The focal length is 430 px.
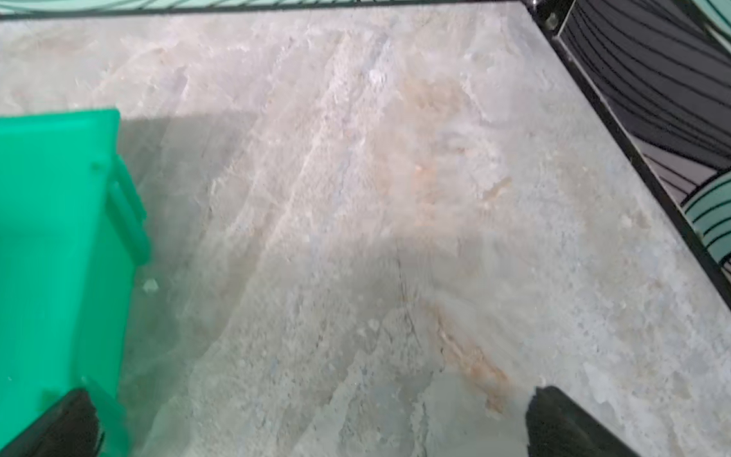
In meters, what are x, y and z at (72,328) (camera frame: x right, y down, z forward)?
(-0.099, 0.031, 0.139)

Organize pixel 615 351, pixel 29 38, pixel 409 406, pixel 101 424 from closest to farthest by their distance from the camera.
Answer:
pixel 101 424 < pixel 409 406 < pixel 615 351 < pixel 29 38

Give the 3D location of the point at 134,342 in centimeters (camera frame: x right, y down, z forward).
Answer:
(-11.9, 5.4, 21.7)

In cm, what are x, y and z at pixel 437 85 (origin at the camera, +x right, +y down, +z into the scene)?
(5.6, -10.9, 34.8)

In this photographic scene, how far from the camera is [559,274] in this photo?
27.3 cm

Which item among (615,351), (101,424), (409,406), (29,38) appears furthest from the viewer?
(29,38)

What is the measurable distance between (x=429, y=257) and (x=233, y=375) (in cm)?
12.5

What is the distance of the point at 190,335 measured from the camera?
0.734 feet

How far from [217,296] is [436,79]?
9.19 inches

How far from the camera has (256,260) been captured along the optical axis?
251 mm

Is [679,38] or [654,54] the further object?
[654,54]

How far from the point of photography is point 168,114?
30.0 cm

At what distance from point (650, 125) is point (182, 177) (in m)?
0.377

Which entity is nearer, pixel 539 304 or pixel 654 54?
pixel 539 304

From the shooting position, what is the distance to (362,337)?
0.782 feet

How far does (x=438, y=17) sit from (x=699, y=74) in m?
0.198

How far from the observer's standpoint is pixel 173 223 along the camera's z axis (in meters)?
0.255

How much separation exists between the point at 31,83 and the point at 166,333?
0.239 m

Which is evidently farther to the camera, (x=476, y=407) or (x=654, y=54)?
(x=654, y=54)

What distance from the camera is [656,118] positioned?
0.382 m

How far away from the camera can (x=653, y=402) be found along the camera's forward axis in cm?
24.3

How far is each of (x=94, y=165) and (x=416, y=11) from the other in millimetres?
326

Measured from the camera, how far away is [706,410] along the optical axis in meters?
0.245
